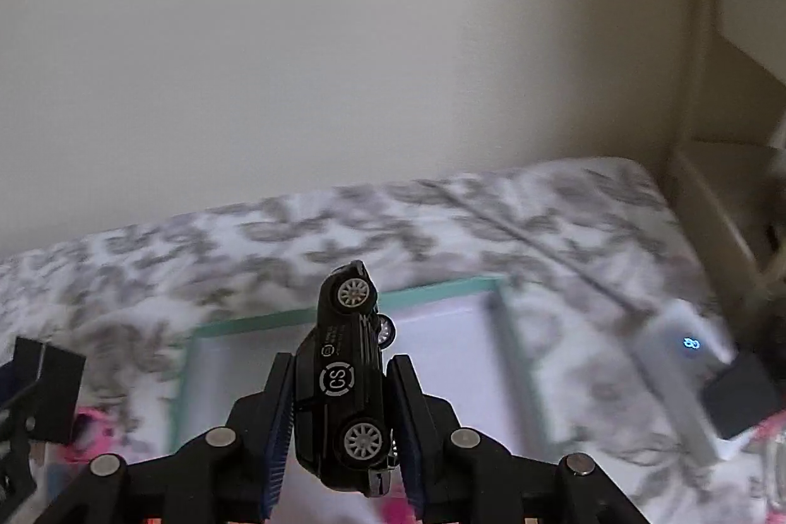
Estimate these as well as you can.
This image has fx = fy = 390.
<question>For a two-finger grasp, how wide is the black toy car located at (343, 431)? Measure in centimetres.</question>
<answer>2.3</answer>
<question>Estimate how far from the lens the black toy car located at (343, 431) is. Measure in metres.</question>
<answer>0.088</answer>
